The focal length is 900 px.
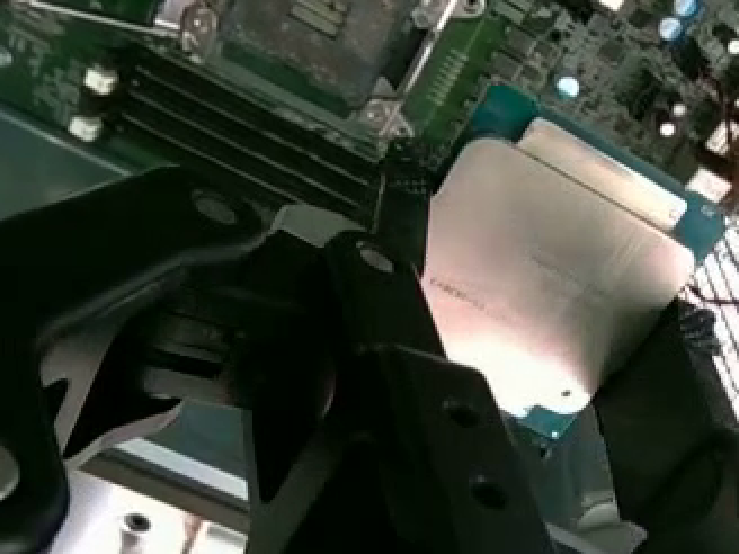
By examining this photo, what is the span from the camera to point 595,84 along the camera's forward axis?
331mm

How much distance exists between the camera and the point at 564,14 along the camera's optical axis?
0.32 metres

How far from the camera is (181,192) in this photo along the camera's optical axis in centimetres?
11.0

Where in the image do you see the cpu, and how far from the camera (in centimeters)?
(548, 282), 14.3 centimeters

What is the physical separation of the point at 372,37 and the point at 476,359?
0.21 meters

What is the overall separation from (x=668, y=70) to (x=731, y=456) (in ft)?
0.79

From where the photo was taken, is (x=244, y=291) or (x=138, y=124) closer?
(x=244, y=291)

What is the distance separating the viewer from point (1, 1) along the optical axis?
345 millimetres

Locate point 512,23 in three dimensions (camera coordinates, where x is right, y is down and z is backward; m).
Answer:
(0.052, -0.091, -0.324)

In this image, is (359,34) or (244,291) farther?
(359,34)

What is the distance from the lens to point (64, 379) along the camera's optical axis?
3.54 inches

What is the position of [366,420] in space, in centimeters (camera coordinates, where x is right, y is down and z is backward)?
(0.0, 1.4, -8.7)

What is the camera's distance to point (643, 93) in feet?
1.06

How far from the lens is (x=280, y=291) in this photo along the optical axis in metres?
0.11

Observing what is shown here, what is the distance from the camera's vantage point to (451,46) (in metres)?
0.33

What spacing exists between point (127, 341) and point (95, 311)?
14 millimetres

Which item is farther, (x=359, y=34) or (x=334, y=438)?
(x=359, y=34)

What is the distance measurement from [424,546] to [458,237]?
7.5 centimetres
